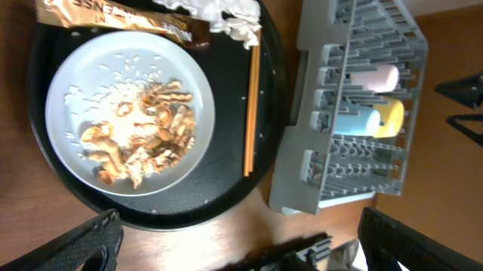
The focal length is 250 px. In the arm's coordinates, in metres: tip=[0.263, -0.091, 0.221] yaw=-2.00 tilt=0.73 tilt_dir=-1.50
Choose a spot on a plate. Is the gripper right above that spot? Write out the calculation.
Plate: pixel (75, 98)
Where the gripper would land: (114, 144)
Error right in the image ≈ -0.034 m
Error up in the image ≈ 0.052 m
Image right, in the arm's axes = (cos(yaw), sin(yaw)) = (cos(-2.00), sin(-2.00)) = (-0.416, -0.909)
Image up, in the arm's axes = (-sin(yaw), cos(yaw)) = (0.909, -0.416)
Move = error right × image right + error up × image up = -0.034 × (-0.416, -0.909) + 0.052 × (0.909, -0.416) = (0.061, 0.009) m
Target = tip + move = (0.263, -0.091) + (0.061, 0.009) = (0.324, -0.082) m
Distance to move = √(0.061² + 0.009²) = 0.062 m
Lined up (within 0.02 m)? 0.062 ≥ 0.02, so no
